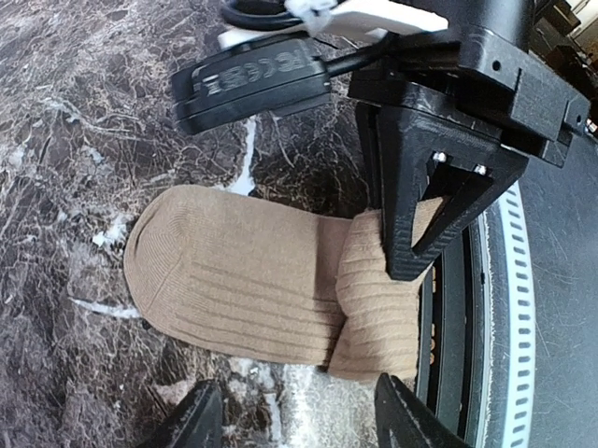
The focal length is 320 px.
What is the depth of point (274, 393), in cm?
13.5
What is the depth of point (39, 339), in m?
0.109
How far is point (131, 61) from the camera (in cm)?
17.2
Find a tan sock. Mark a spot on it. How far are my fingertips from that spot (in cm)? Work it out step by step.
Where the fingertips would meet: at (298, 395), depth ≈ 9.2 cm
Tan sock: at (231, 273), depth ≈ 14.7 cm
Ahead = object depth - fingertip depth = 14.7 - 9.2 = 5.5 cm
Right of the fingertips ≈ -3.0 cm
Down from the fingertips ≈ -3.2 cm
Distance = √(ahead² + right² + down²) = √(5.5² + (-3.0)² + (-3.2)²) = 7.0 cm
